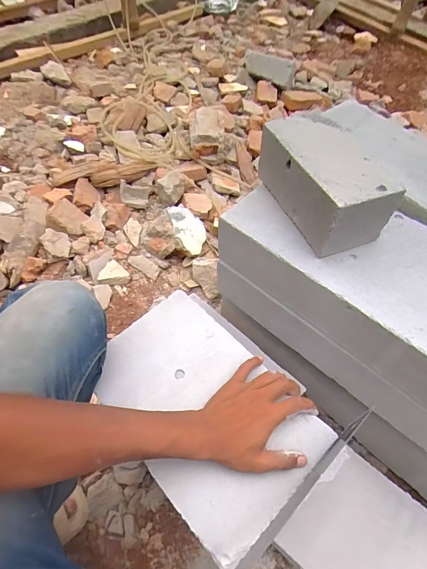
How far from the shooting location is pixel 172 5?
140.9cm

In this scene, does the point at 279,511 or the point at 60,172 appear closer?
the point at 279,511

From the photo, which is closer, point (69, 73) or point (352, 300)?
point (352, 300)

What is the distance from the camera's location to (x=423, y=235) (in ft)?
1.532

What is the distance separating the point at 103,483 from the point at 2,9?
167.4 centimetres

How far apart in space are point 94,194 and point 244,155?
0.514 metres

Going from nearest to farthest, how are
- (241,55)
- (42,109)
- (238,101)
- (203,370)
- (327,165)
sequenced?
(327,165) → (203,370) → (42,109) → (238,101) → (241,55)

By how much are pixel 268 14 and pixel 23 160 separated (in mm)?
1342

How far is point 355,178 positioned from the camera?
402 mm

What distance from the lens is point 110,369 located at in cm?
47.8

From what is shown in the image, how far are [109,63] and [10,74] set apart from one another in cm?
37.3

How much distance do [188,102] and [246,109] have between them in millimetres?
229

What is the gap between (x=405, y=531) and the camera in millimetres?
514

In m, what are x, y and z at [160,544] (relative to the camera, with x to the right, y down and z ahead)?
(-0.099, 0.488, 0.617)

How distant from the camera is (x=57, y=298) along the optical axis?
0.383m

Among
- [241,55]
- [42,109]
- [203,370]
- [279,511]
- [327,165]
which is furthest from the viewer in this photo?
[241,55]

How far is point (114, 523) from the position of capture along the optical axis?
0.635 meters

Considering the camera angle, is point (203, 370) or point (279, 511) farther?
point (203, 370)

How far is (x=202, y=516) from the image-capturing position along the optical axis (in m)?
0.375

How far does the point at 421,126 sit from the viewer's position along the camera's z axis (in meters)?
1.223

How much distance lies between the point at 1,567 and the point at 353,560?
0.469 m

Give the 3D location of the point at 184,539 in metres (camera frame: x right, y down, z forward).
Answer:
(-0.055, 0.481, 0.620)

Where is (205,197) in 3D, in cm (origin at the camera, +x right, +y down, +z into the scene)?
(-2.6, -27.5, 103.9)
